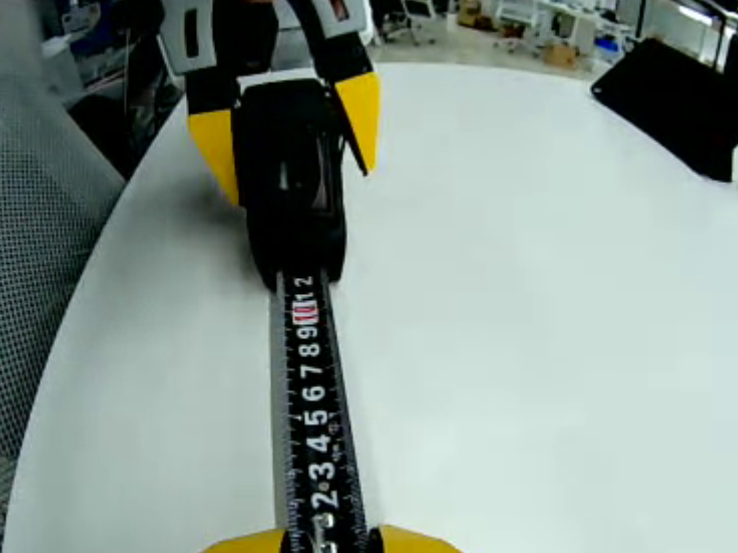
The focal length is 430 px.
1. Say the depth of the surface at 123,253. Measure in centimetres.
22.4 centimetres
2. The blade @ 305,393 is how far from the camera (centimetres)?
14.7 centimetres
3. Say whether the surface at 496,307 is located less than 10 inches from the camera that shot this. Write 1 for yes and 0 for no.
1
